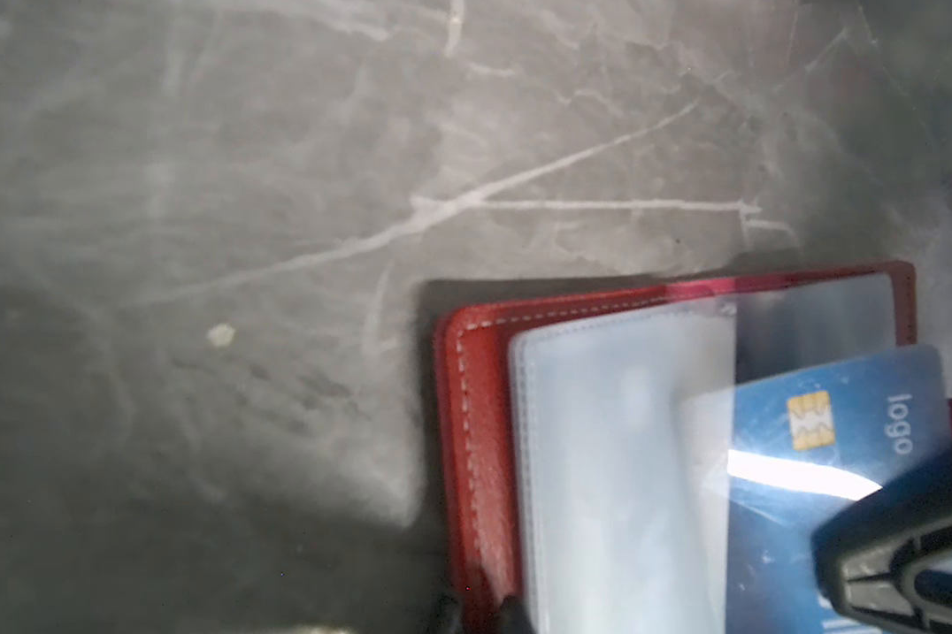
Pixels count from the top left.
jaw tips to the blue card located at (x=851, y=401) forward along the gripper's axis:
35 millimeters
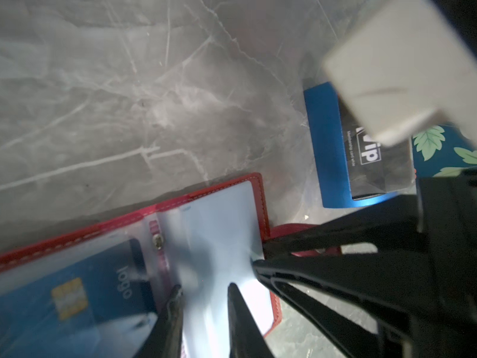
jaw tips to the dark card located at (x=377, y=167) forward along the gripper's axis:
94 millimeters
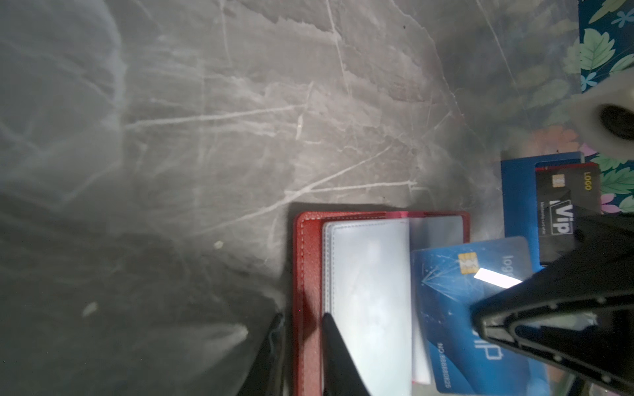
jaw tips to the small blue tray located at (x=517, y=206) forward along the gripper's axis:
128 millimeters
